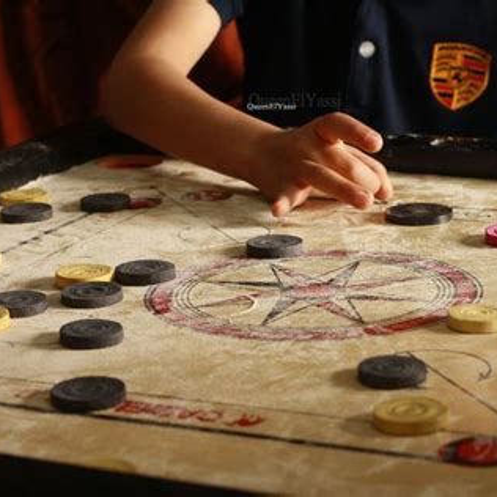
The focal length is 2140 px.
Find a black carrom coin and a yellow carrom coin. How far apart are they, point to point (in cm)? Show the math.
Black carrom coin: pixel (88, 393), depth ≈ 91.6 cm
Yellow carrom coin: pixel (409, 416), depth ≈ 88.6 cm
Offset in the image plane ≈ 13.6 cm
Depth offset = 91.6 − 88.6 = 3.0 cm
Total distance = √(offset in the image plane² + depth offset²) = √(13.6² + 3.0²) = 13.9 cm
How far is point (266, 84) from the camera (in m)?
1.563
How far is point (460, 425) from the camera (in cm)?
88.8
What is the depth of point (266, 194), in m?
1.256
